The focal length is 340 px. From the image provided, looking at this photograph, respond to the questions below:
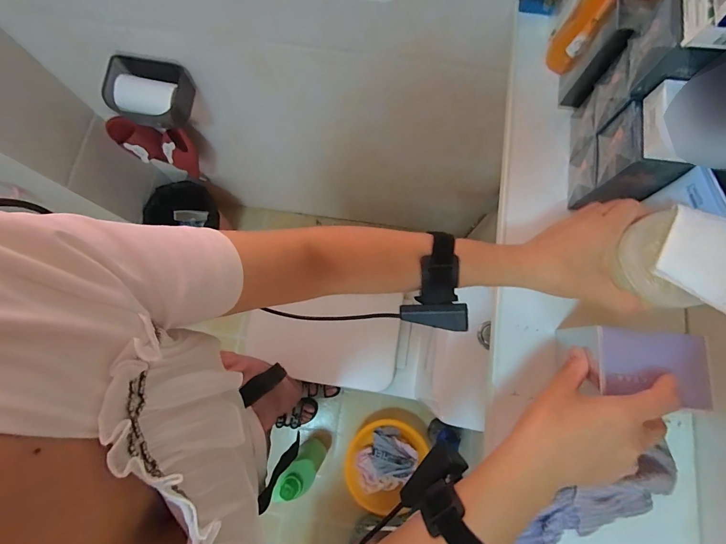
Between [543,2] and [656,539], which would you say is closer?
[656,539]

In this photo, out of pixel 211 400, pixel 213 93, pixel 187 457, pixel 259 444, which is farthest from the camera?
pixel 213 93

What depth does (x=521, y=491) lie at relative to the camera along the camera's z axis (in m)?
0.27

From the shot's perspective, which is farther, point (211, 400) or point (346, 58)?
point (346, 58)

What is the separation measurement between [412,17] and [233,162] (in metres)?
0.80

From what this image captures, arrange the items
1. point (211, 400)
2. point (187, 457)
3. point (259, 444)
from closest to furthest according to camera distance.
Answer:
point (187, 457), point (211, 400), point (259, 444)

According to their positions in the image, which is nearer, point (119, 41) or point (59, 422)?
point (59, 422)

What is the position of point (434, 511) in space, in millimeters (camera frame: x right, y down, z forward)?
(61, 203, 288)

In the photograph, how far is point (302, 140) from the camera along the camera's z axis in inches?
42.37

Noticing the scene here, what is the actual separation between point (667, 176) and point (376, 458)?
1.16m

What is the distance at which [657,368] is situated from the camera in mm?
309

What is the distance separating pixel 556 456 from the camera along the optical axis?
26.6cm

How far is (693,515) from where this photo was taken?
0.34 m

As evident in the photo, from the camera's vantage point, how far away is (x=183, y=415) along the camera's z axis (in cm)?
22.5

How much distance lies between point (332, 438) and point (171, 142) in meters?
1.14

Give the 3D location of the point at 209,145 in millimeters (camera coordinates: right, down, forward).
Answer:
(-493, -407, 1095)

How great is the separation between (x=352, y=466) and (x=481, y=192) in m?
1.02

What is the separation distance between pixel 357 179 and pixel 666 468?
1044mm

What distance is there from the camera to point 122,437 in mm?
178

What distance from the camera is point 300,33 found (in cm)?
63.8

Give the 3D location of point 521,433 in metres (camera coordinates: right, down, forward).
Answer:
(0.134, 0.137, 0.288)

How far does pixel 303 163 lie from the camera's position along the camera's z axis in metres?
1.18

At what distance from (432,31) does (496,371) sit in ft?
1.93
